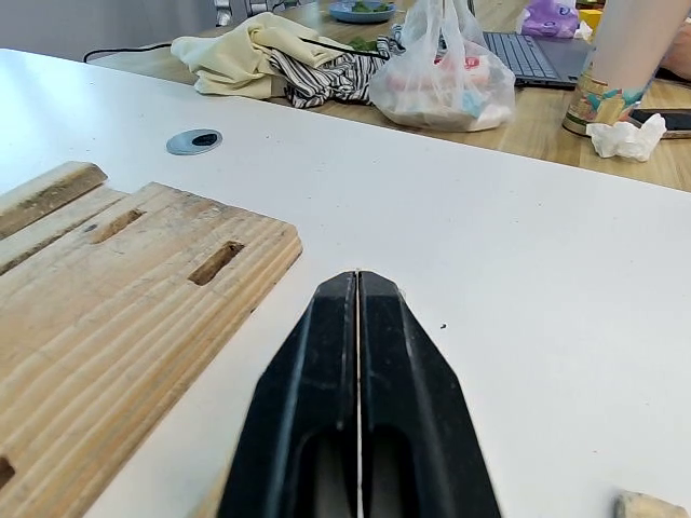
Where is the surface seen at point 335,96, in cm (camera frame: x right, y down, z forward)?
(-2.3, -25.4, 47.9)

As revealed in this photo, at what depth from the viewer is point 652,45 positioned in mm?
313

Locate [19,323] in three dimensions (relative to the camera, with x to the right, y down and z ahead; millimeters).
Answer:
(-172, 27, 168)

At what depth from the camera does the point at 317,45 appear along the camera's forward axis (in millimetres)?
481

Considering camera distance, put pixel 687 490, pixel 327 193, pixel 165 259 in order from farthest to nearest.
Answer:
pixel 327 193
pixel 165 259
pixel 687 490

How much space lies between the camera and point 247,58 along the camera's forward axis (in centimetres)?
43.1

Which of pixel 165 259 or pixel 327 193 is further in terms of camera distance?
pixel 327 193

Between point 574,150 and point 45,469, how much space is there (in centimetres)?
48.8

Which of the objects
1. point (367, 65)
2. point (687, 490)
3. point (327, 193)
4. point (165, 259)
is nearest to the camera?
point (687, 490)

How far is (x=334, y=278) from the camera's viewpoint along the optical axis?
90mm

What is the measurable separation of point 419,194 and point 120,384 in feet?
0.84

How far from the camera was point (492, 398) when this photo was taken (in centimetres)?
17.0

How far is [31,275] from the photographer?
0.19 meters

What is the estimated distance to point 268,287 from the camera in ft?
0.70

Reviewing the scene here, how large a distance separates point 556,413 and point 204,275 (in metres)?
0.20

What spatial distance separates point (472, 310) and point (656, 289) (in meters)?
0.13

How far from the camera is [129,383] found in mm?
149

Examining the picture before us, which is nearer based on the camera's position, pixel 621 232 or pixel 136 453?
pixel 136 453

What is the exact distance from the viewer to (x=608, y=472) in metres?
0.15

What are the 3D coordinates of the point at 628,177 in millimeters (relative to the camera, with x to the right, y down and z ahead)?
(280, -94, 330)

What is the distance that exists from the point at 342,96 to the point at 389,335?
1.578 ft

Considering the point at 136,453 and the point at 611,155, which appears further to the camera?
the point at 611,155

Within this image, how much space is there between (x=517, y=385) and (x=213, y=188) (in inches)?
11.49
